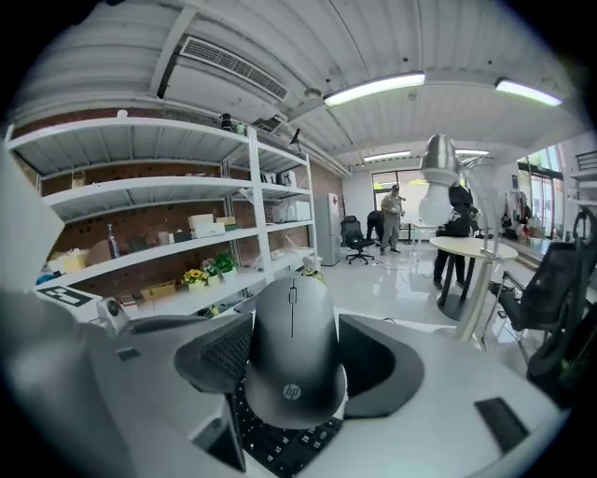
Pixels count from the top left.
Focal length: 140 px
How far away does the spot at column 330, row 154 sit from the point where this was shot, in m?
Approx. 3.525m.
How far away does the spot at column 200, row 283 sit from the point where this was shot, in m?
Approx. 0.998m.
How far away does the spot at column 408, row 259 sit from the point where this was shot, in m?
Approx. 2.717m.
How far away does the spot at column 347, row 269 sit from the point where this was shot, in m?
Approx. 2.703m.
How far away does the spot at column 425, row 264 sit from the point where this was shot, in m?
Approx. 2.275m.
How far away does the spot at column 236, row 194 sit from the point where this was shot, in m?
Approx. 1.545m.
